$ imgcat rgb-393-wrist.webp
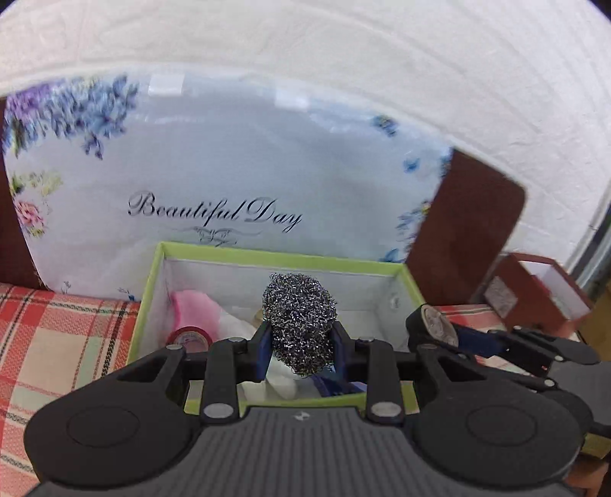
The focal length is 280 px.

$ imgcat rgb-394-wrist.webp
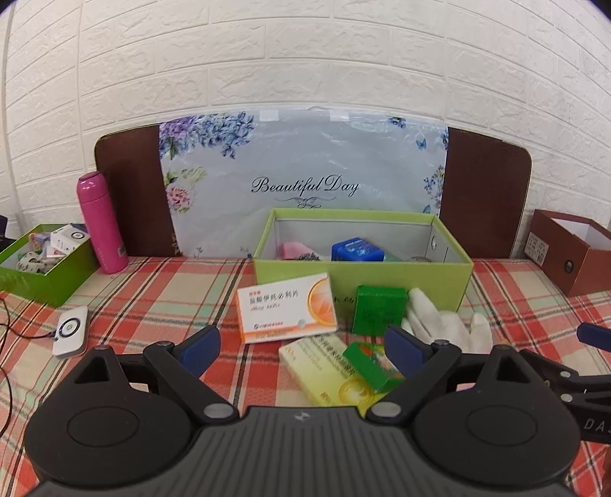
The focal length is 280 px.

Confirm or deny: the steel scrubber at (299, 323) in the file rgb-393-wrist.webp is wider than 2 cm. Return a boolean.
true
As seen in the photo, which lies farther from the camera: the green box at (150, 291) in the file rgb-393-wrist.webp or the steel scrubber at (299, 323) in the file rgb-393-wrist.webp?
the green box
